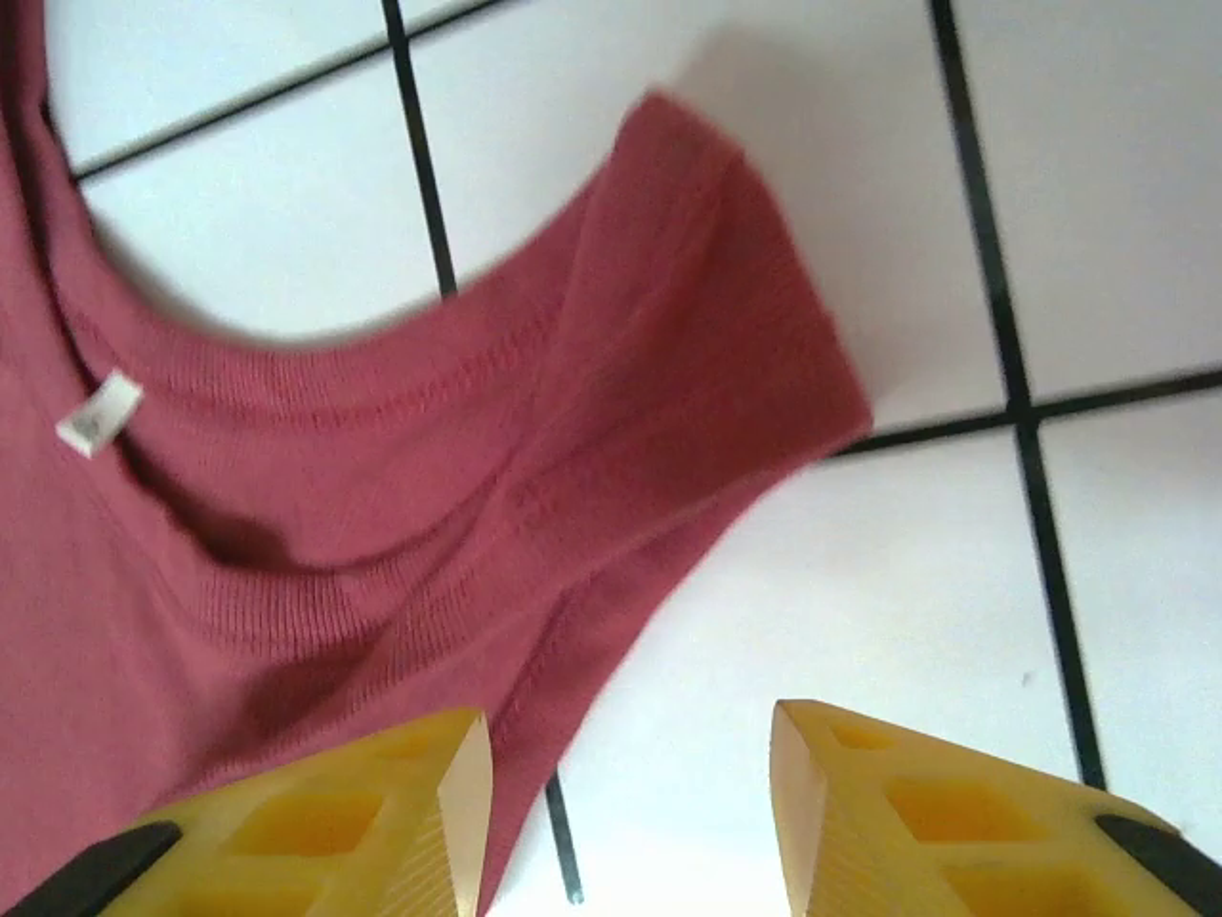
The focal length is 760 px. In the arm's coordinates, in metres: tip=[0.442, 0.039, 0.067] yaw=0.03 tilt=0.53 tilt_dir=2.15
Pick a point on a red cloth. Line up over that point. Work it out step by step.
Red cloth: at (319, 549)
Spot straight below the gripper: (709, 640)
Error right in the picture ≈ -0.088 m
Error up in the picture ≈ 0.016 m
Picture right, in the arm's axes = (cos(yaw), sin(yaw)) = (cos(0.03), sin(0.03)) = (1.000, 0.030)
Picture up, in the arm's axes = (-sin(yaw), cos(yaw)) = (-0.030, 1.000)
Move = error right × picture right + error up × picture up = -0.088 × (1.000, 0.030) + 0.016 × (-0.030, 1.000) = (-0.088, 0.013) m
Target = tip + move = (0.442, 0.039) + (-0.088, 0.013) = (0.354, 0.052) m
Distance to move = √((-0.088)² + 0.013²) = 0.089 m
Lined up to begin with (within 0.02 m)? 0.089 ≥ 0.02, so no
